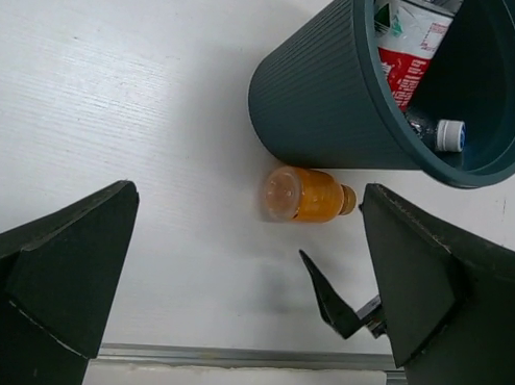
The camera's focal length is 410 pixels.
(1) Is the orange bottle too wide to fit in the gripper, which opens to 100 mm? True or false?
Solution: false
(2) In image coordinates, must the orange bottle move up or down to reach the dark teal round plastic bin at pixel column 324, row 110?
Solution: up
